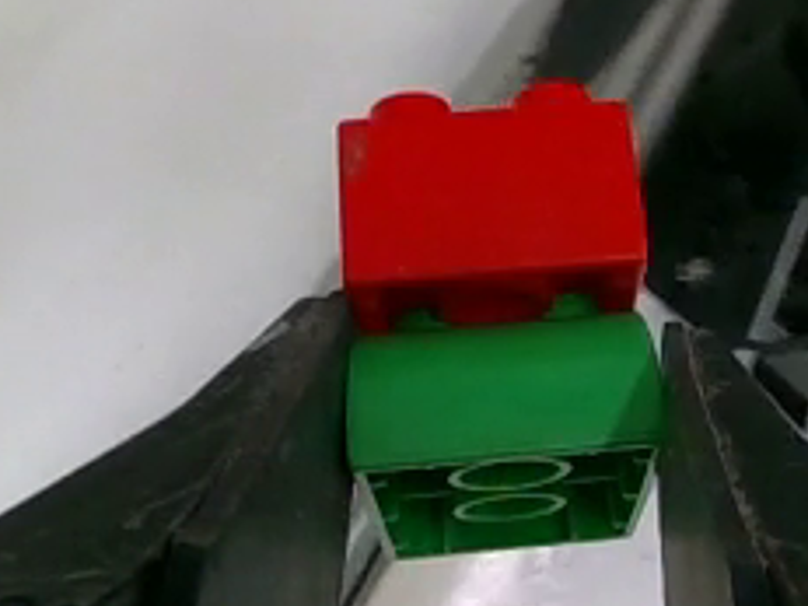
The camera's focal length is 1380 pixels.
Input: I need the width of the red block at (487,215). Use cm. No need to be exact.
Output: 3 centimeters
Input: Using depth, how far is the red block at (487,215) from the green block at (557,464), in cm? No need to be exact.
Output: 5 centimeters
